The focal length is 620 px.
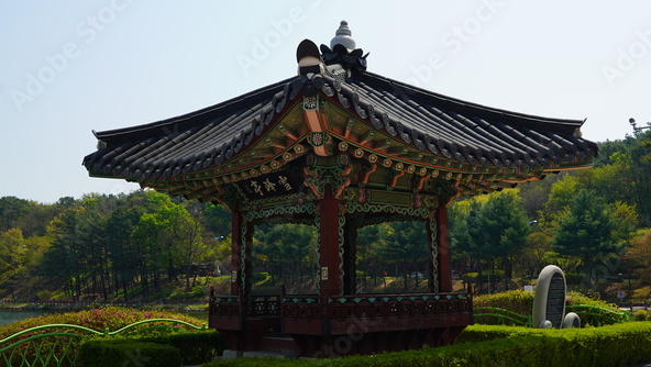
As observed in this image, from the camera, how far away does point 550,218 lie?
66955 mm

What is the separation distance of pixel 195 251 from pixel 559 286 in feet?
208

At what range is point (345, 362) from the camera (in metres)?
8.56

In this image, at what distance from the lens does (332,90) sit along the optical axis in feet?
25.7

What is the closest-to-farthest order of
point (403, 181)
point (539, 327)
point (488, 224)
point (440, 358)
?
point (440, 358) → point (403, 181) → point (539, 327) → point (488, 224)

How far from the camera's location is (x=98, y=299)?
264ft

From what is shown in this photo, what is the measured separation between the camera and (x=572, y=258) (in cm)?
5481

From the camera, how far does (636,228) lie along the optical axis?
63161 mm

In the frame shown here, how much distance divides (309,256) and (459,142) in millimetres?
54586

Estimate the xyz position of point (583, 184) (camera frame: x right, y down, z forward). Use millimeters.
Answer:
(31096, 72, 73267)

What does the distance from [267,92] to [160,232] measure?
215 feet

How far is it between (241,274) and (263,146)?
3.70 metres

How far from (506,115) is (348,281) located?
4.72 meters

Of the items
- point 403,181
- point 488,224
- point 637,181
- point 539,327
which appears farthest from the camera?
point 637,181

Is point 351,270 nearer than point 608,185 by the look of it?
Yes

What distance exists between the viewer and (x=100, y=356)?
1198 centimetres

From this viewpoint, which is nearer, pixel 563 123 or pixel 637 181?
pixel 563 123

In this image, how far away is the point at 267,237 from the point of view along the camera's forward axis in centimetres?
6508

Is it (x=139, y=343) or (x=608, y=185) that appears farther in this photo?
(x=608, y=185)

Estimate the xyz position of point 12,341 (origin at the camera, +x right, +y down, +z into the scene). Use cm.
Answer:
(-613, 310, 1269)

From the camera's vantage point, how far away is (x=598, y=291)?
182 feet

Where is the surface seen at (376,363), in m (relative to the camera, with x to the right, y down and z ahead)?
(0.73, 2.56, 8.86)

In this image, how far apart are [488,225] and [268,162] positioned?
46837mm
